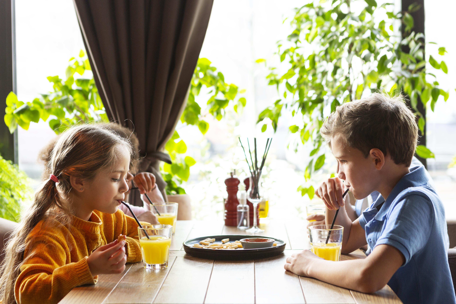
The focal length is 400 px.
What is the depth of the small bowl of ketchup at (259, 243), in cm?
135.2
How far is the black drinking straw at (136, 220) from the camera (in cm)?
135.0
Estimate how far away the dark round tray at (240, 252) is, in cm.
129.2
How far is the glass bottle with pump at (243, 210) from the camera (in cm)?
182.7
